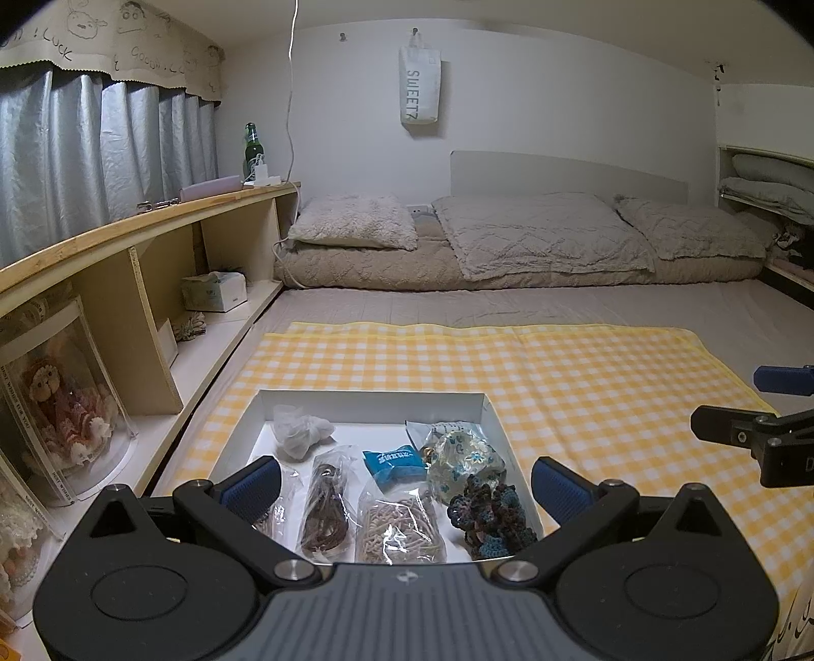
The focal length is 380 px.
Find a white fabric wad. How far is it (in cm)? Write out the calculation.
Pixel: (300, 432)
Edges: (287, 457), (306, 414)
Apparent size = √((306 − 287)² + (457 − 414)²) = 47 px
True size ≈ 5.8 cm
Distance = focal length × true size ÷ apparent size = 380 × 5.8 ÷ 47 = 46.9 cm
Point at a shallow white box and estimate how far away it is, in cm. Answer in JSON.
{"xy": [367, 397], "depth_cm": 50.5}
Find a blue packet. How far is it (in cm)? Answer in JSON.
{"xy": [394, 460], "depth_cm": 42.3}
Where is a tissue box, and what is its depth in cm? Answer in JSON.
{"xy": [213, 291], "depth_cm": 81.9}
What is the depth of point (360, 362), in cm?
68.3
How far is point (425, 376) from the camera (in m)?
0.649
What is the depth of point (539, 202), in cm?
119.0
